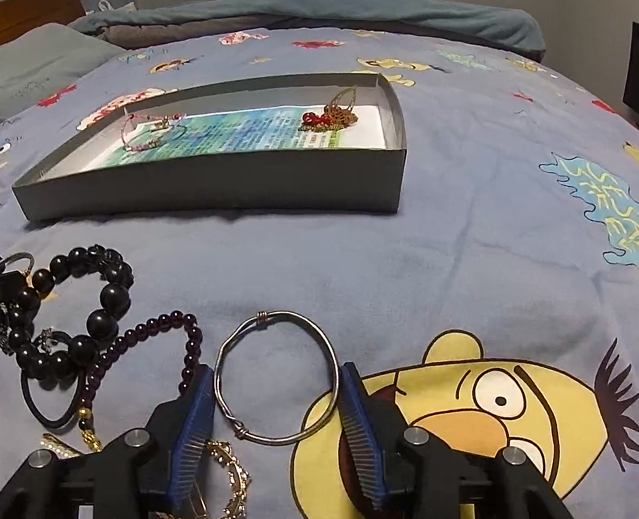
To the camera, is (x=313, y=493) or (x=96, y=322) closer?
(x=313, y=493)

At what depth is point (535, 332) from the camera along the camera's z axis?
0.118 metres

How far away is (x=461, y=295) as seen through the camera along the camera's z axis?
5.10 inches

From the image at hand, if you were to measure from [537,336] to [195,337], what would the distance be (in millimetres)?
142

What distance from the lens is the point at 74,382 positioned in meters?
0.116

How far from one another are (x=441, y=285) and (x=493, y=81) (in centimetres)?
52.1

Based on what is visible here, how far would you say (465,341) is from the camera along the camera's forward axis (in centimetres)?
11.9

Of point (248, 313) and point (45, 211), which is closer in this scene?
point (248, 313)

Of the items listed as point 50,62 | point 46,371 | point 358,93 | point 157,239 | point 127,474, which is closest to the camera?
point 127,474

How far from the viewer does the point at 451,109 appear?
1.033ft

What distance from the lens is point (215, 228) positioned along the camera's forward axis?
17.2cm

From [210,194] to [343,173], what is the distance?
2.86 inches

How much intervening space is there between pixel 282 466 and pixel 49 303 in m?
0.157

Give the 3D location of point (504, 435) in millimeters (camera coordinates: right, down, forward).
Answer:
(70, 60, 96)

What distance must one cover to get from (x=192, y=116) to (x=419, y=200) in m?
0.270

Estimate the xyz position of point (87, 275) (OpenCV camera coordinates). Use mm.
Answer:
(-128, 7, 156)

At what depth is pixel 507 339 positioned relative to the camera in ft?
0.388

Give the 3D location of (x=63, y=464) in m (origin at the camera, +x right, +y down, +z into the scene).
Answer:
(-0.063, 0.051, 0.054)

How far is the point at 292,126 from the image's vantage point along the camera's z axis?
0.277 m

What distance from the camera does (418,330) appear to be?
0.406 feet

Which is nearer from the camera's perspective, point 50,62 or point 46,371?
point 46,371

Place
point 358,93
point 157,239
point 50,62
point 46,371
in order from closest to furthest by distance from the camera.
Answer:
1. point 46,371
2. point 157,239
3. point 358,93
4. point 50,62

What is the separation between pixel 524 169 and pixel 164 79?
597 millimetres
